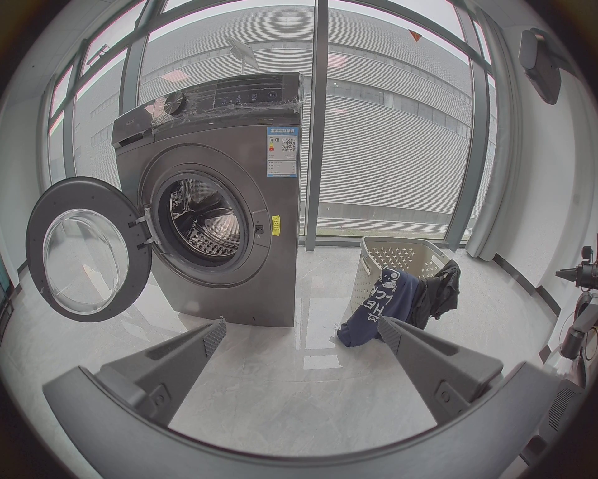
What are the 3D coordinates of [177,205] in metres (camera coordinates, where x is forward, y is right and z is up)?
(0.629, -0.560, 0.156)

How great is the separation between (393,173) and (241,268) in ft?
4.09

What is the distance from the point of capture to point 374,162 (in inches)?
41.43

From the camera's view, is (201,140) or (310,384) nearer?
(201,140)

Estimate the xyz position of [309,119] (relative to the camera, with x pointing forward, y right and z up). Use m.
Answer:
(0.830, 0.065, 0.716)

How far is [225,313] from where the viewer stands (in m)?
0.60

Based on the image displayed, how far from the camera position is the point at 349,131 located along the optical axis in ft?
3.12

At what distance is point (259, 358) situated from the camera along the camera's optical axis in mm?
521

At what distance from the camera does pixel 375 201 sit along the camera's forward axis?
3.933 ft

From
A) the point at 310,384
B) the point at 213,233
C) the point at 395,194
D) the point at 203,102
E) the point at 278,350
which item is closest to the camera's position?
the point at 203,102

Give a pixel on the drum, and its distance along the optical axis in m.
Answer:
(206,218), 0.727 m

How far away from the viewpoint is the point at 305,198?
3.614 feet

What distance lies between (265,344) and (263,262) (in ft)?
1.23

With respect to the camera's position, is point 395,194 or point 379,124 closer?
point 379,124

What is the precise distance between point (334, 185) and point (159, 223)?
3.496ft

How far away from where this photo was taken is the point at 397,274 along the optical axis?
435 mm

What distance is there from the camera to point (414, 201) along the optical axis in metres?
1.20

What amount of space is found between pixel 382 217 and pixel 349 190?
38.8 centimetres
